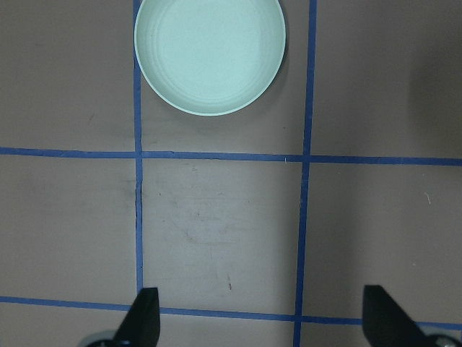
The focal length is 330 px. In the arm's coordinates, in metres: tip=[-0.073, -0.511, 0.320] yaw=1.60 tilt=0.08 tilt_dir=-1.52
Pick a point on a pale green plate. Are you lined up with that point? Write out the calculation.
Pale green plate: pixel (209, 54)
Going straight down, the gripper lands at: (260, 190)
Error right in the picture ≈ -0.069 m
Error up in the picture ≈ 0.191 m
Picture right, in the arm's axes = (cos(yaw), sin(yaw)) = (cos(1.60), sin(1.60)) = (-0.029, 1.000)
Picture up, in the arm's axes = (-sin(yaw), cos(yaw)) = (-1.000, -0.029)
Move = error right × picture right + error up × picture up = -0.069 × (-0.029, 1.000) + 0.191 × (-1.000, -0.029) = (-0.189, -0.075) m
Target = tip + move = (-0.073, -0.511) + (-0.189, -0.075) = (-0.262, -0.586) m
Distance to move = √((-0.189)² + (-0.075)²) = 0.203 m
Lined up (within 0.02 m)? 0.203 ≥ 0.02, so no
